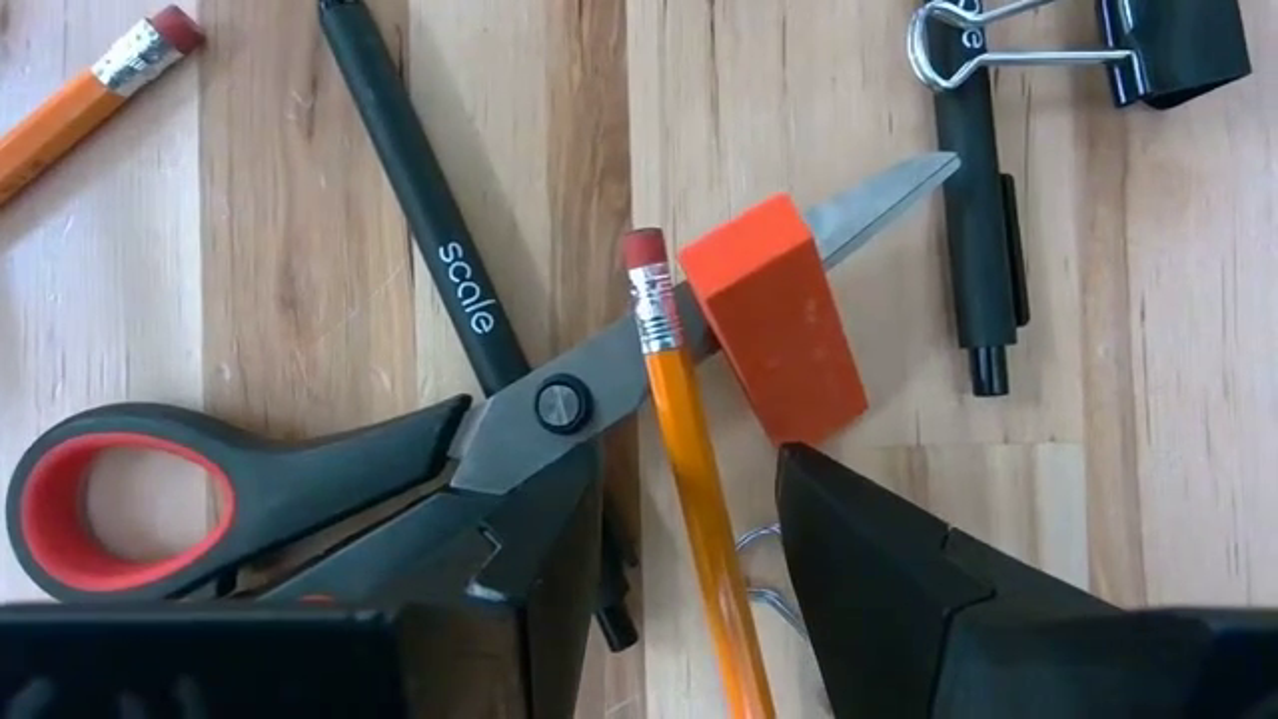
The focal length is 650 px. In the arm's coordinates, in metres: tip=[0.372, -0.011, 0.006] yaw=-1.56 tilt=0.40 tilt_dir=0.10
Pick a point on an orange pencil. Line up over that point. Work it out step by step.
Orange pencil: at (687, 450)
Where the gripper would land: (703, 478)
Offset right in the picture ≈ -0.003 m
Offset up in the picture ≈ 0.005 m
Picture right, in the arm's axes = (cos(yaw), sin(yaw)) = (cos(-1.56), sin(-1.56)) = (0.011, -1.000)
Picture up, in the arm's axes = (-sin(yaw), cos(yaw)) = (1.000, 0.011)
Move = offset right × picture right + offset up × picture up = -0.003 × (0.011, -1.000) + 0.005 × (1.000, 0.011) = (0.005, 0.003) m
New position = tip + move = (0.372, -0.011) + (0.005, 0.003) = (0.377, -0.008) m
Length of the move = √(0.005² + 0.003²) = 0.006 m
Lined up before the move (within 0.02 m)? 0.006 < 0.02, so yes
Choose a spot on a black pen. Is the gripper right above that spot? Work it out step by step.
Black pen: at (432, 220)
Where the gripper would land: (703, 478)
Offset right in the picture ≈ -0.050 m
Offset up in the picture ≈ 0.048 m
Picture right, in the arm's axes = (cos(yaw), sin(yaw)) = (cos(-1.56), sin(-1.56)) = (0.011, -1.000)
Picture up, in the arm's axes = (-sin(yaw), cos(yaw)) = (1.000, 0.011)
Move = offset right × picture right + offset up × picture up = -0.050 × (0.011, -1.000) + 0.048 × (1.000, 0.011) = (0.047, 0.051) m
New position = tip + move = (0.372, -0.011) + (0.047, 0.051) = (0.419, 0.040) m
Length of the move = √(0.047² + 0.051²) = 0.069 m
Lined up (within 0.02 m)? 0.069 ≥ 0.02, so no
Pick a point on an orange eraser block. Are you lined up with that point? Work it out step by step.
Orange eraser block: at (775, 318)
Where the gripper would land: (703, 478)
Offset right in the picture ≈ 0.011 m
Offset up in the picture ≈ 0.027 m
Picture right, in the arm's axes = (cos(yaw), sin(yaw)) = (cos(-1.56), sin(-1.56)) = (0.011, -1.000)
Picture up, in the arm's axes = (-sin(yaw), cos(yaw)) = (1.000, 0.011)
Move = offset right × picture right + offset up × picture up = 0.011 × (0.011, -1.000) + 0.027 × (1.000, 0.011) = (0.027, -0.011) m
New position = tip + move = (0.372, -0.011) + (0.027, -0.011) = (0.399, -0.022) m
Length of the move = √(0.027² + (-0.011)²) = 0.029 m
Lined up (within 0.02 m)? 0.029 ≥ 0.02, so no
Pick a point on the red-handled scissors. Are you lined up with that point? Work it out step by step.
Red-handled scissors: at (300, 470)
Where the gripper would land: (703, 478)
Offset right in the picture ≈ -0.074 m
Offset up in the picture ≈ 0.001 m
Picture right, in the arm's axes = (cos(yaw), sin(yaw)) = (cos(-1.56), sin(-1.56)) = (0.011, -1.000)
Picture up, in the arm's axes = (-sin(yaw), cos(yaw)) = (1.000, 0.011)
Move = offset right × picture right + offset up × picture up = -0.074 × (0.011, -1.000) + 0.001 × (1.000, 0.011) = (0.000, 0.074) m
New position = tip + move = (0.372, -0.011) + (0.000, 0.074) = (0.372, 0.063) m
Length of the move = √(0.000² + 0.074²) = 0.074 m
Lined up (within 0.02 m)? 0.074 ≥ 0.02, so no
